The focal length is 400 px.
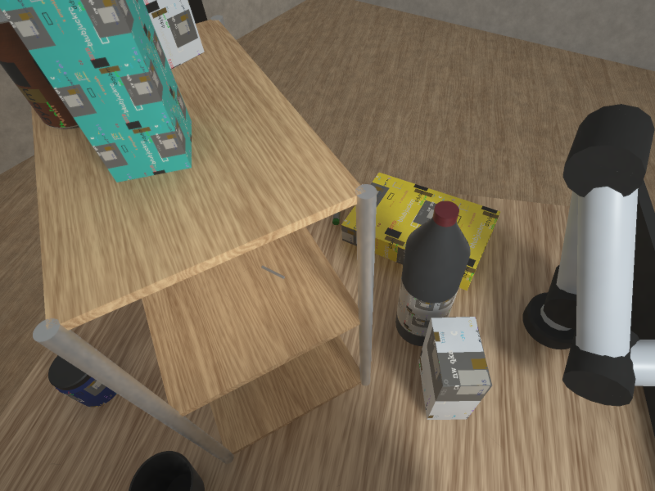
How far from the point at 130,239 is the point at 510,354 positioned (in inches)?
25.01

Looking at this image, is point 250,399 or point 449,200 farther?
point 449,200

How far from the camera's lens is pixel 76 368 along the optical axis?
0.627 m

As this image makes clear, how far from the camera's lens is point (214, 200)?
0.331m

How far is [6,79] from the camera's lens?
2.136 metres

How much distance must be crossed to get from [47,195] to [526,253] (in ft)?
2.651

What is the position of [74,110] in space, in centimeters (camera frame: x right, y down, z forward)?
(-18.9, -10.1, 29.6)

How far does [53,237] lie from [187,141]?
0.449 feet

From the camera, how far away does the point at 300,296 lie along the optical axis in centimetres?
52.3

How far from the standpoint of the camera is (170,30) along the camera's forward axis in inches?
17.72

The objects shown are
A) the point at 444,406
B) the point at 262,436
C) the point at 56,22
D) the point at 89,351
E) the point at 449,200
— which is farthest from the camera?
the point at 449,200

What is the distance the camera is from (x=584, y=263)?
1.582 ft

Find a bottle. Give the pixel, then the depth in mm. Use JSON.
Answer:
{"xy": [431, 272], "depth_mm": 529}

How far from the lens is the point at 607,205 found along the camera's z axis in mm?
444

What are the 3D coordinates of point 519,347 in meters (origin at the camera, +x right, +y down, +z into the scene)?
(0.337, 0.179, 0.694)

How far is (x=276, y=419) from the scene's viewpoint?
0.641 m

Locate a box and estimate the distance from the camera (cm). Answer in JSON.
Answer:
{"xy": [453, 368], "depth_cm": 51.8}

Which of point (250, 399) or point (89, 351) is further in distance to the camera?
point (250, 399)

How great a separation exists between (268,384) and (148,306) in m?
0.255
